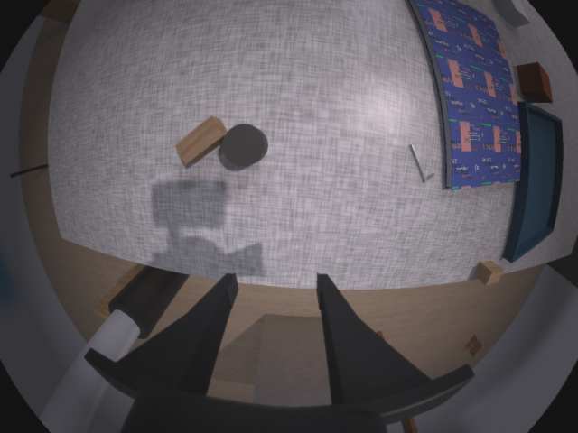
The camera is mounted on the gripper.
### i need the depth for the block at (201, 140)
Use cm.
Its depth is about 14 cm.

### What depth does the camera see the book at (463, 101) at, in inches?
Looks like 5 in.

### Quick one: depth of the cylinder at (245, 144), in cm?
Somewhere near 14 cm.

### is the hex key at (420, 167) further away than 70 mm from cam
yes

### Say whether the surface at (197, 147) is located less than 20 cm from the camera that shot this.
yes

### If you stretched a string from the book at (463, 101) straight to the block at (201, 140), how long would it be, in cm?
Estimated: 25 cm.

